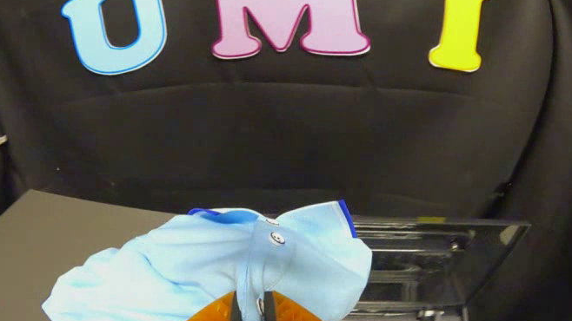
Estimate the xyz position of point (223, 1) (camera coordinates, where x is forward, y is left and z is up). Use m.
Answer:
(0.536, 0.126, 0.416)

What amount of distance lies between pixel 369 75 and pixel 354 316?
57.5 centimetres

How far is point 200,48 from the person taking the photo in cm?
60.7

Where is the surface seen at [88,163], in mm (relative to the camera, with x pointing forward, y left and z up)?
(819, 682, 0)

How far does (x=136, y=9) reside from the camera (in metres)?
0.530

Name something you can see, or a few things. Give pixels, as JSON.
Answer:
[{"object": "light blue cotton garment", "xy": [179, 280]}, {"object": "flat dark grey counter", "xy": [22, 254]}, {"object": "small round snap button", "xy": [276, 238]}]

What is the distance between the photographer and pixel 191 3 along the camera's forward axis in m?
0.537

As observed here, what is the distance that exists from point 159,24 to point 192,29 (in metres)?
0.087

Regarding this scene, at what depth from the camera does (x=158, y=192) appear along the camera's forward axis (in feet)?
2.892

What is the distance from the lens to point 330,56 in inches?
24.09

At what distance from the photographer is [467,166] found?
74.7cm

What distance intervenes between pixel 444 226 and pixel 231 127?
0.583 meters

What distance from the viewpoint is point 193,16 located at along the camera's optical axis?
557mm

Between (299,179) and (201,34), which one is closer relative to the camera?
(201,34)

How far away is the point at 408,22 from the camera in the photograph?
539 millimetres

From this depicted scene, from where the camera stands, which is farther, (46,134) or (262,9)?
(46,134)

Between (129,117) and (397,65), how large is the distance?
0.727 m
